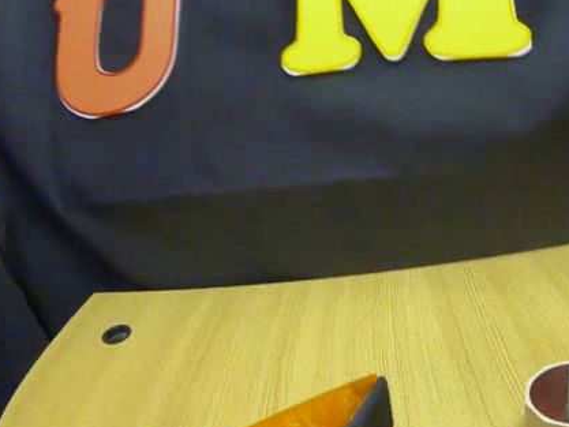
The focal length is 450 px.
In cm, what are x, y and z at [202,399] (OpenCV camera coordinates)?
(-10.1, 19.6, 39.6)

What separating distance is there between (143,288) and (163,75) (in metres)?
0.326

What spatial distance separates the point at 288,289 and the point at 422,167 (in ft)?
0.779

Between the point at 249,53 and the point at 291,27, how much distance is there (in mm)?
58

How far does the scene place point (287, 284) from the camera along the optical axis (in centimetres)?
55.7

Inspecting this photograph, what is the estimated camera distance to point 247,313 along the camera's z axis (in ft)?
1.708

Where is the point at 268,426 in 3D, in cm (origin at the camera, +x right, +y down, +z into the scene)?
(-1.1, 6.6, 11.2)

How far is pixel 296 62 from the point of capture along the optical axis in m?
0.439

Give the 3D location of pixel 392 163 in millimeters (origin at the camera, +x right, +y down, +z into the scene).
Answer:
(115, -62, 456)

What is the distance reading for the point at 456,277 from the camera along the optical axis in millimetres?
479

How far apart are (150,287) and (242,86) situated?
1.130 ft

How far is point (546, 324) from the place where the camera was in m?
0.358

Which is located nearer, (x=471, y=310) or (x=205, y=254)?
(x=471, y=310)

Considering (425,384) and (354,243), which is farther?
(354,243)

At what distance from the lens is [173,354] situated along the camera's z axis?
1.572 feet

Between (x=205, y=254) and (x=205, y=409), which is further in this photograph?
(x=205, y=254)

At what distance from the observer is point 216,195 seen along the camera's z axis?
1.765 ft

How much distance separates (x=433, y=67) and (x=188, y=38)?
291mm

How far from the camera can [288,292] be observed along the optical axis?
54.2 cm

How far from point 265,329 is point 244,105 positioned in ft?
0.900

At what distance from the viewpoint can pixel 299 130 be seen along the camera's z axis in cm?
46.3
